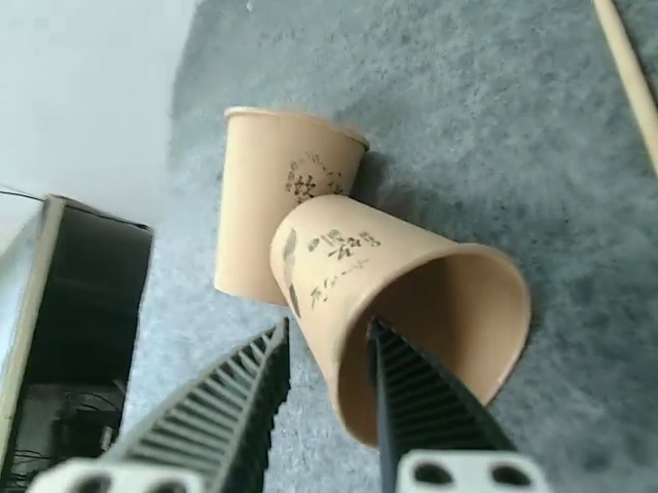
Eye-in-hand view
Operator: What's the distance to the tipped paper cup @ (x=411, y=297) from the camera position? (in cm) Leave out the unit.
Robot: 18.4
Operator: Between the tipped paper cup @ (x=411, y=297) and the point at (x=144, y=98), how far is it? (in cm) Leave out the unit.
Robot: 60.7
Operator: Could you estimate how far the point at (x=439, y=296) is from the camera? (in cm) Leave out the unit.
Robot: 17.7
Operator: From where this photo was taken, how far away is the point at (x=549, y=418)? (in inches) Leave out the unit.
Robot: 5.7
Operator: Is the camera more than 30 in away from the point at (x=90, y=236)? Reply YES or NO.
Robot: YES
